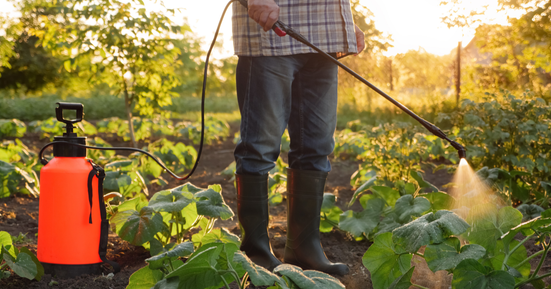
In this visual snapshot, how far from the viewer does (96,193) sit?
1.54 metres

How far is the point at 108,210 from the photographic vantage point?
5.85 feet

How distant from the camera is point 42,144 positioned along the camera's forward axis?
214 inches

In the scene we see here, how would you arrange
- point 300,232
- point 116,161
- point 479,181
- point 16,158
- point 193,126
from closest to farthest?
point 300,232
point 479,181
point 116,161
point 16,158
point 193,126

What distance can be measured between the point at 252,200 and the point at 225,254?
0.67 metres

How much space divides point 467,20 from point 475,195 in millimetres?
2547

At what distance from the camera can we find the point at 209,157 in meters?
4.95

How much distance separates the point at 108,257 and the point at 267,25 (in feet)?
3.91

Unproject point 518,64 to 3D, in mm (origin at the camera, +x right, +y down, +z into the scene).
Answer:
(5125, -1699, 8565)

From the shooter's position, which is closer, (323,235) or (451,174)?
(323,235)

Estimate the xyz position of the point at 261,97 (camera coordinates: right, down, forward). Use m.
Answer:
(-0.06, -0.18, 1.56)

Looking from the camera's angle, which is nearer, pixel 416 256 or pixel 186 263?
pixel 186 263

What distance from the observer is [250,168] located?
5.33 feet

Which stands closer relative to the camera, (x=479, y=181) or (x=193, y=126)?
(x=479, y=181)

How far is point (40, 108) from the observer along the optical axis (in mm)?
12002

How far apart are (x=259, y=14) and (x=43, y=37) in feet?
11.9

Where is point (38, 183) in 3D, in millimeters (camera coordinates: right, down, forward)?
(-1600, 266, 2698)

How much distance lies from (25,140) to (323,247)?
17.8 ft

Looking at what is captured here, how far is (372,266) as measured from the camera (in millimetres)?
1239

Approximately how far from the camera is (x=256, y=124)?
1.57 metres

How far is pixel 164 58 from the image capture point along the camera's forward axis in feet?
14.5

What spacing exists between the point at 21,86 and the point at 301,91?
25.5m

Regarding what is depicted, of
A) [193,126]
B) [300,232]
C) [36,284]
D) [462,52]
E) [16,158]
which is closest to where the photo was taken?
[36,284]
